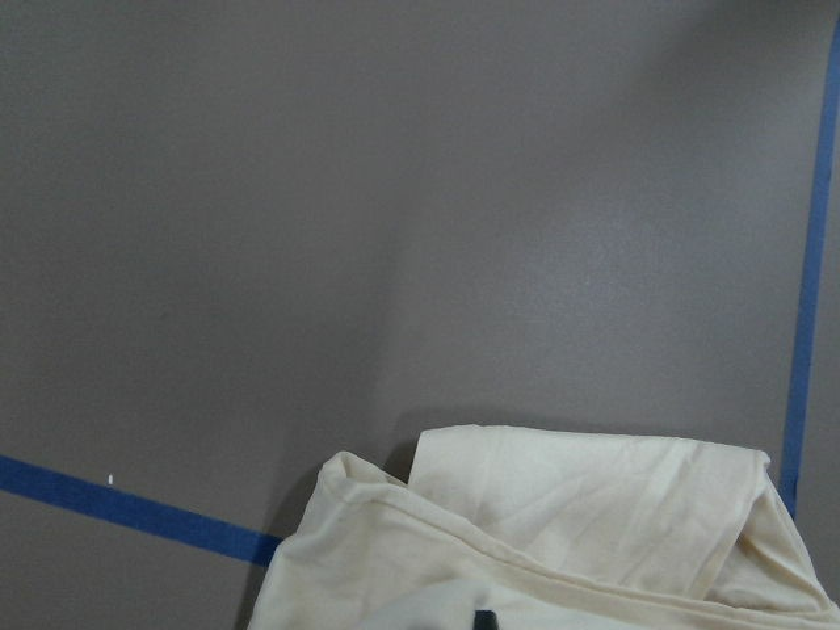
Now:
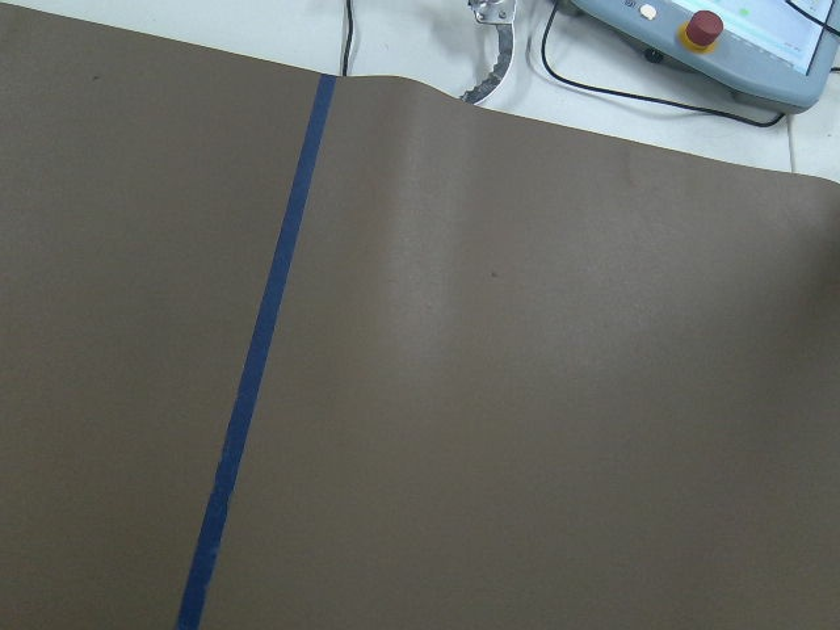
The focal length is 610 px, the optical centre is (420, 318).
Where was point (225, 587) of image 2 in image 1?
out of view
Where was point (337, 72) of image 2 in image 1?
out of view
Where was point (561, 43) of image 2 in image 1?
out of view
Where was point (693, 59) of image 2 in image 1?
out of view
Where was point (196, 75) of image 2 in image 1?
out of view
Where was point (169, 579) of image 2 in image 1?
out of view
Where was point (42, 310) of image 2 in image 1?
out of view
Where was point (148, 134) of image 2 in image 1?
out of view
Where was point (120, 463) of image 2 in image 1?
out of view
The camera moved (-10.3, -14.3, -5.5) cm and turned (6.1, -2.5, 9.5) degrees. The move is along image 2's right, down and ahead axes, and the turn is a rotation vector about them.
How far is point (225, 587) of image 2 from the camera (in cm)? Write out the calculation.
In image 1: out of view, so can't triangulate
Estimated depth ≈ 28.0 cm
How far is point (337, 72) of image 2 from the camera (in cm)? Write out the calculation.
In image 1: out of view, so can't triangulate
Estimated depth ≈ 52.2 cm
